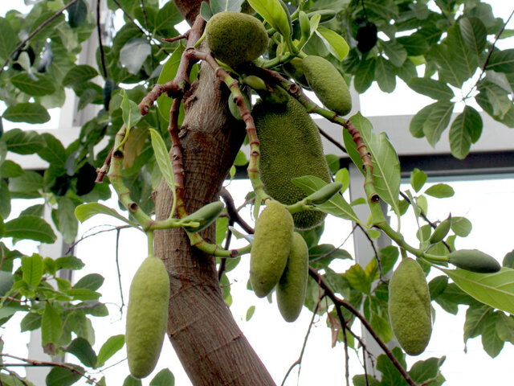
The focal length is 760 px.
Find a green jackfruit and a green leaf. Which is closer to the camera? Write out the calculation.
Green jackfruit: at (289, 155), depth ~ 132.0 cm
Green leaf: at (381, 162), depth ~ 115.0 cm
Comparison: 115.0 < 132.0
Closer: green leaf
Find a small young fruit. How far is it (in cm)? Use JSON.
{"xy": [146, 316], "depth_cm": 88.4}
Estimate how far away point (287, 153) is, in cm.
132.5
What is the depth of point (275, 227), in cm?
97.0
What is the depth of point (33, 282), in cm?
166.7
